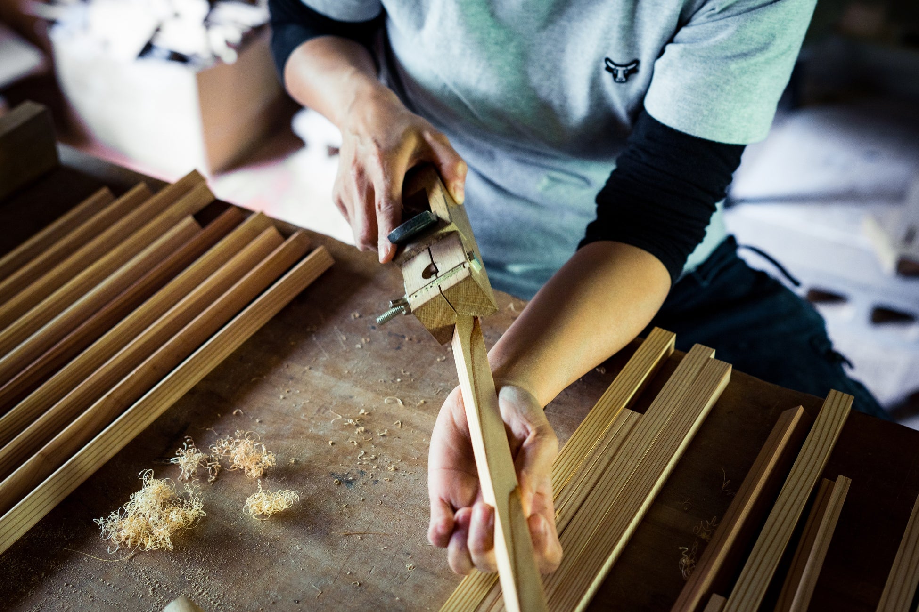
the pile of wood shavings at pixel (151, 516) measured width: 0.100 metres
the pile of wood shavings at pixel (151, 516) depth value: 0.941 metres
